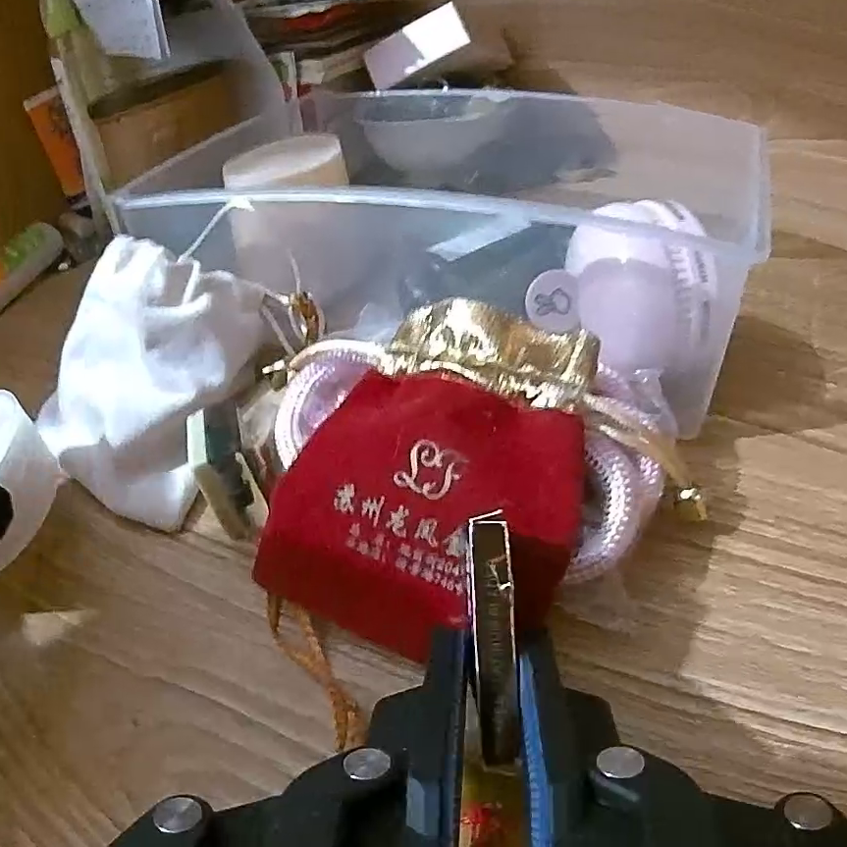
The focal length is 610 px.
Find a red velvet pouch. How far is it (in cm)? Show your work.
Pixel: (432, 493)
Edge pixels: (373, 641), (482, 387)
Apparent size = √((482 - 373)² + (641 - 387)²) = 276 px
Physical size ≈ 6.8 cm
Depth = focal length × physical size / apparent size = 610 × 6.8 / 276 = 15.0 cm
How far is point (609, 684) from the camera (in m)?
0.140
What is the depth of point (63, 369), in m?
0.196
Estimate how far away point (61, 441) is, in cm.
19.4
